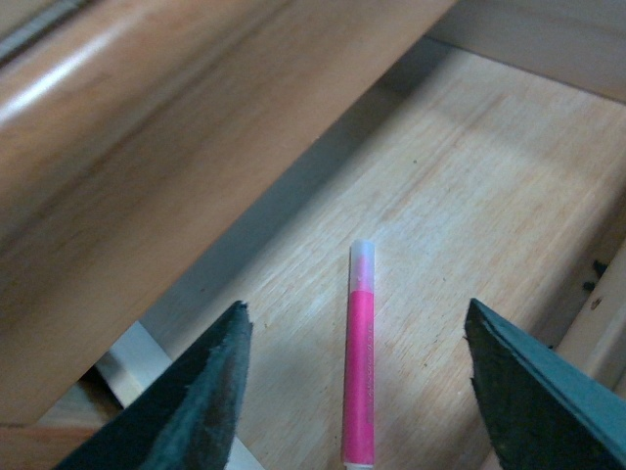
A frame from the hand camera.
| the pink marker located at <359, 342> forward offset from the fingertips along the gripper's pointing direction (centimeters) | 9.3 |
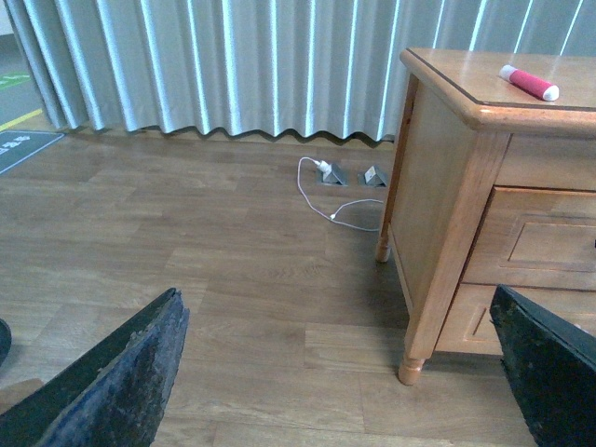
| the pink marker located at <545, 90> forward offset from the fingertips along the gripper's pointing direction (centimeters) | 33.4 |
